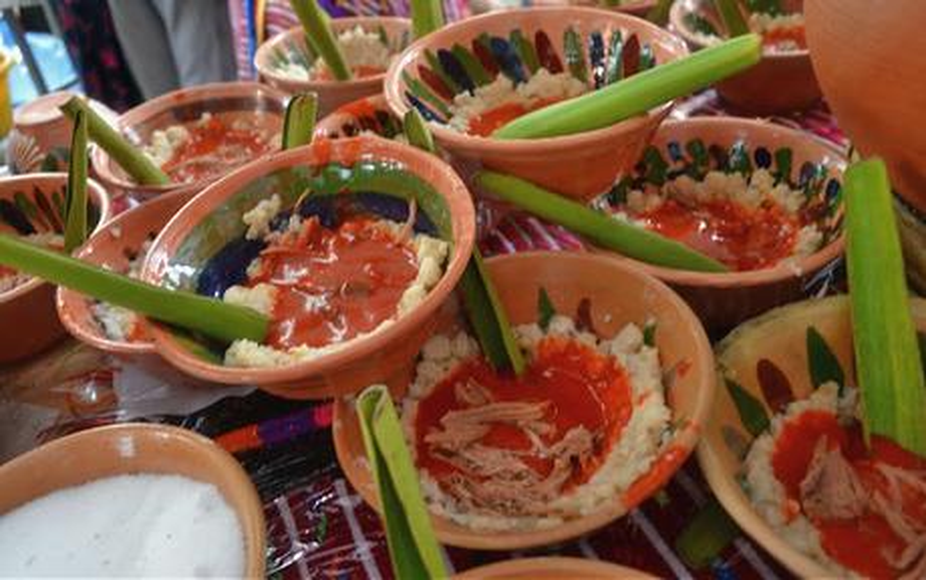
Would the terracotta bowl at pixel (604, 321) be farther from the viewpoint than the terracotta pot rim at pixel (355, 343)?
yep

Would the spot at (707, 218) be farther from the viewpoint than the orange sauce at pixel (540, 381)?
yep

how far between the shredded meat at pixel (832, 486) and the bowl of food at pixel (556, 409)
Tell me briefly.
That's roughly 123 mm.

